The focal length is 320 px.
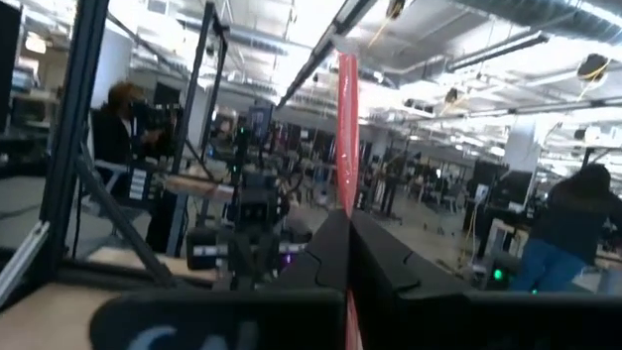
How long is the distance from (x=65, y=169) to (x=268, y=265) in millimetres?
354

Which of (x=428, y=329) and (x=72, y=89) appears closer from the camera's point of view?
(x=428, y=329)

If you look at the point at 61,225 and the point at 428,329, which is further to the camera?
the point at 61,225

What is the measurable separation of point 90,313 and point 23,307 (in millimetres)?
91

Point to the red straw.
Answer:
(347, 127)

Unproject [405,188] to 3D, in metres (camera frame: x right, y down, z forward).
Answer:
(1.308, 0.191, 4.485)

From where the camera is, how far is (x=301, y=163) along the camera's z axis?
4211 mm

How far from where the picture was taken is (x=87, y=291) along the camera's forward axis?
568 millimetres

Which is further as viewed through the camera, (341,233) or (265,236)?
(265,236)

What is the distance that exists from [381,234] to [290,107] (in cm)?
427.6

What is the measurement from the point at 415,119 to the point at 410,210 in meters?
1.276

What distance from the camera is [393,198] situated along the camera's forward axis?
446.9 cm

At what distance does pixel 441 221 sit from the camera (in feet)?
14.555

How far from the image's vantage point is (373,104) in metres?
4.534

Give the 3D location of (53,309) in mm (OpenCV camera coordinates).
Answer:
(-400, 210, 502)

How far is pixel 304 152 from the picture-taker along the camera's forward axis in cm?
422.0

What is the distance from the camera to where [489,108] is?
444.2 cm

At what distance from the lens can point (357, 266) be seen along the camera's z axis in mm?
84
